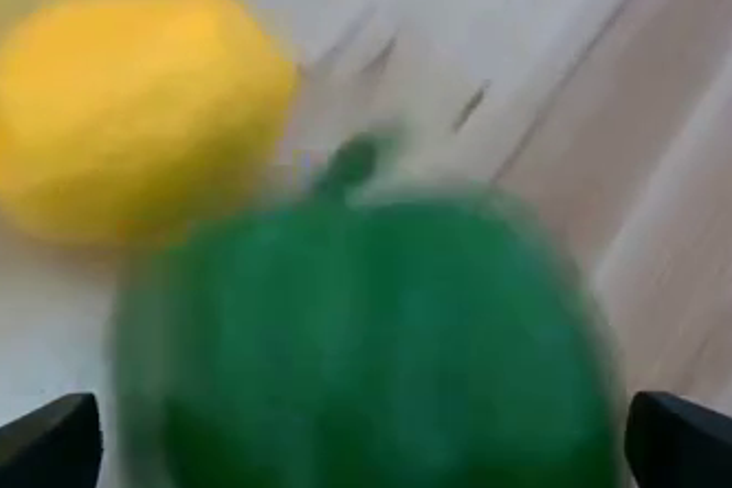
Where would you grab the yellow lemon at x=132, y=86, its left or right side, to pull it in toward the middle of the image?
a. left
b. right
b. right
If the yellow lemon got shoved toward the green pepper at x=368, y=451, would it move to the right from the camera's view?
a. yes
b. no
a. yes
Sweeping upward from the bottom border of the picture, would the yellow lemon be reached after the green pepper at x=368, y=451?
a. no
b. yes
b. yes
